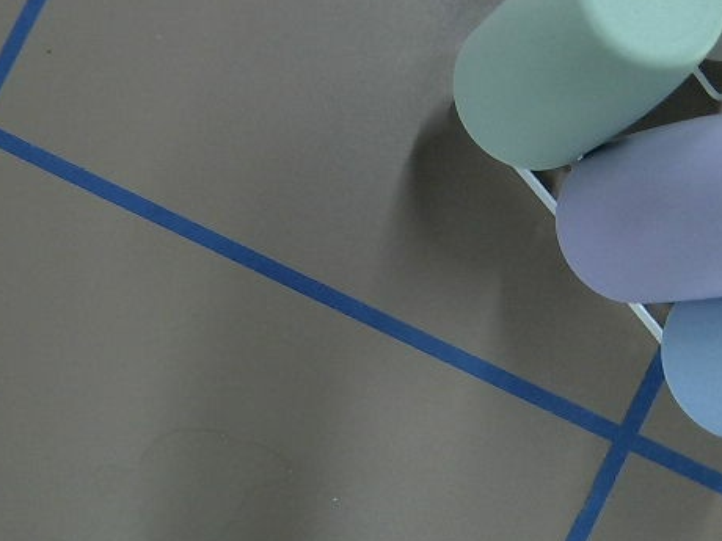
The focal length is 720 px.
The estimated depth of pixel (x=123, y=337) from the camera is 38.6 cm.
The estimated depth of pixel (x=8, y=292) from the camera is 38.8 cm.
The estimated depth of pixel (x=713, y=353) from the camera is 29.6 cm.
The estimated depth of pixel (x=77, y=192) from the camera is 39.1 cm.
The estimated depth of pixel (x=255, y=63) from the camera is 39.5 cm.
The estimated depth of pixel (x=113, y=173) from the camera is 39.2 cm.
